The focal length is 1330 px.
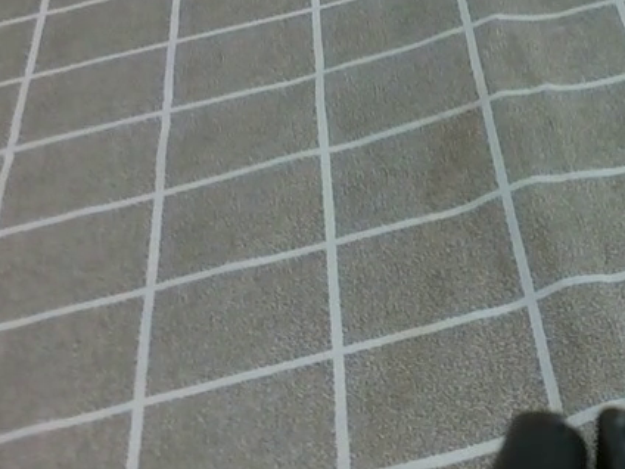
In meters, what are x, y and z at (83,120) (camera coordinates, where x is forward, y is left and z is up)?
(0.435, 0.070, 0.036)

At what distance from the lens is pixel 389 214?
358mm

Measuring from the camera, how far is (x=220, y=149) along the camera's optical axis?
15.88 inches

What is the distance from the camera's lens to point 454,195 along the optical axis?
0.356 m

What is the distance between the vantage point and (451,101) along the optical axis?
1.272 ft

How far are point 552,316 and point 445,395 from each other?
32 millimetres

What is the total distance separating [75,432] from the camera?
333mm

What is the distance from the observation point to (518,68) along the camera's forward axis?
389mm

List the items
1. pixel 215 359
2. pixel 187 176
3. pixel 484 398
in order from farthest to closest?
pixel 187 176 > pixel 215 359 > pixel 484 398

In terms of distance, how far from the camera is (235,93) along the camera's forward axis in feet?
1.388

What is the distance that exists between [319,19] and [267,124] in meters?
0.055

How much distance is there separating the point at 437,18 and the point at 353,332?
0.135 m

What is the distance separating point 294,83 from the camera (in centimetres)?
41.8

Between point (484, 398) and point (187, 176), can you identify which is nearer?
point (484, 398)

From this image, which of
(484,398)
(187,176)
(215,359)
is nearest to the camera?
(484,398)

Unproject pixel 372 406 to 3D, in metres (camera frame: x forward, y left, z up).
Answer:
(0.310, -0.014, -0.039)

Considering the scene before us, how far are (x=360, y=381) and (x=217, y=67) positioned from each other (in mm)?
155

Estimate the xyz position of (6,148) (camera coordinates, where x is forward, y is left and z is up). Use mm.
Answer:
(435, 92, 27)

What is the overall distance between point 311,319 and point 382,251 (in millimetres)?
27

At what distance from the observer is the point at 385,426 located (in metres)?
0.305

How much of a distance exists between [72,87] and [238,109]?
65mm

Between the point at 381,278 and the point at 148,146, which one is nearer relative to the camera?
the point at 381,278

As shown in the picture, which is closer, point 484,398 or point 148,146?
point 484,398
